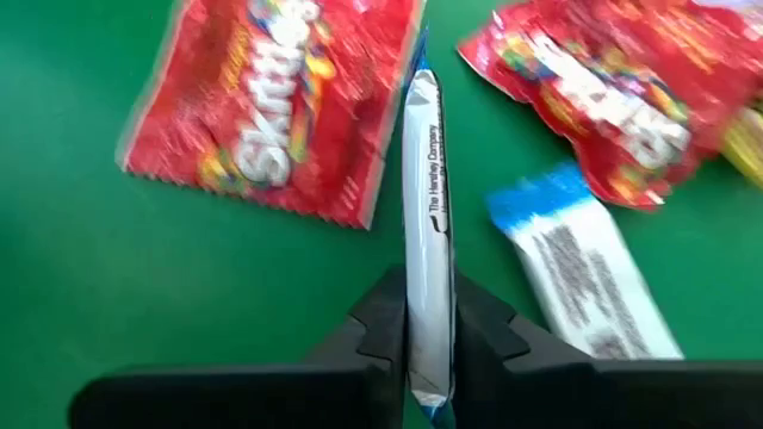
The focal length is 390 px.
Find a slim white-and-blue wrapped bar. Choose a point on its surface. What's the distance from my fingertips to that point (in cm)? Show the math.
Where the fingertips would meet: at (427, 280), depth ≈ 10.9 cm
Slim white-and-blue wrapped bar: at (428, 227), depth ≈ 8.4 cm
Ahead = object depth − fingertip depth = 8.4 − 10.9 = -2.5 cm
Right of the fingertips ≈ -0.2 cm
Down from the fingertips ≈ -1.6 cm
Total distance = √(ahead² + right² + down²) = √((-2.5)² + (-0.2)² + (-1.6)²) = 3.0 cm
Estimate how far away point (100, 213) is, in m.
0.104
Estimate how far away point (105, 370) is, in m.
0.097
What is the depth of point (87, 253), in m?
0.102
